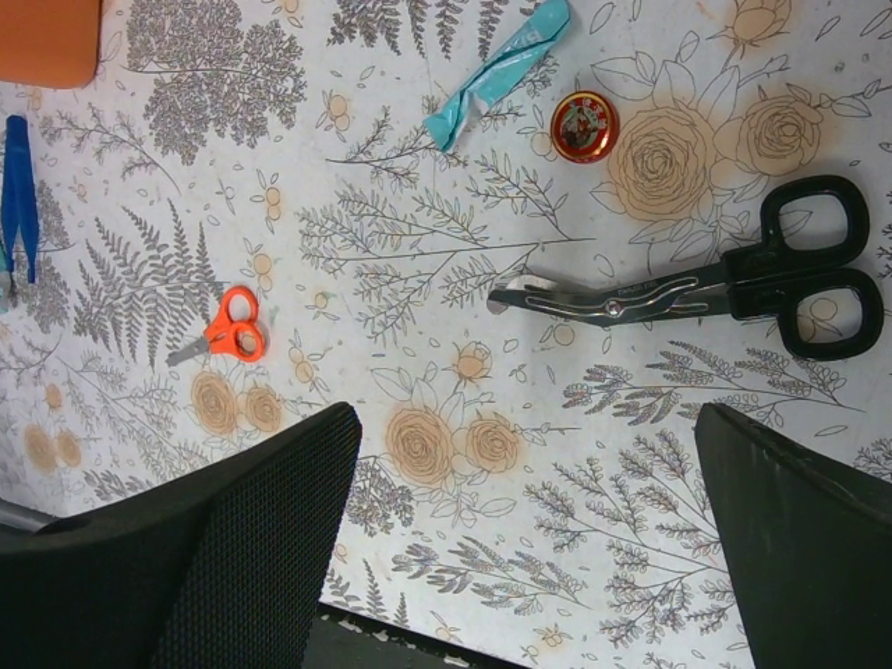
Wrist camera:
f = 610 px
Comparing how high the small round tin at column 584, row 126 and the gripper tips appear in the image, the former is higher.
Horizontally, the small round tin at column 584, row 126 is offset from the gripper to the right.
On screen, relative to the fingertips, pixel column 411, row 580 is lower.
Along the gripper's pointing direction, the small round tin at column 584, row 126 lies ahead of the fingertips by 12.2 cm.
